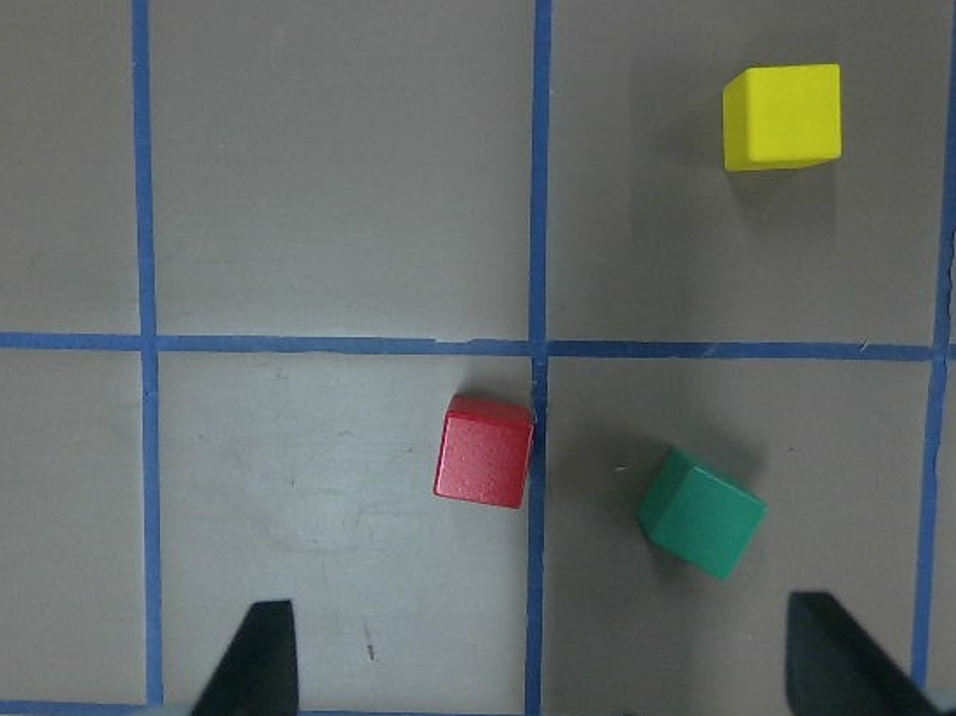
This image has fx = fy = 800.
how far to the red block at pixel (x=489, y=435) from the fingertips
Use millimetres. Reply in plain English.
The red block at pixel (x=489, y=435) is 285 millimeters away.

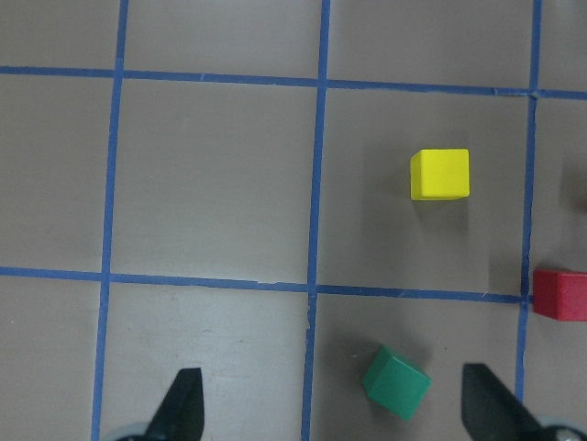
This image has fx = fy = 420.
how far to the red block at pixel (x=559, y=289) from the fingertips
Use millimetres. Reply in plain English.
The red block at pixel (x=559, y=289) is 379 millimeters away.

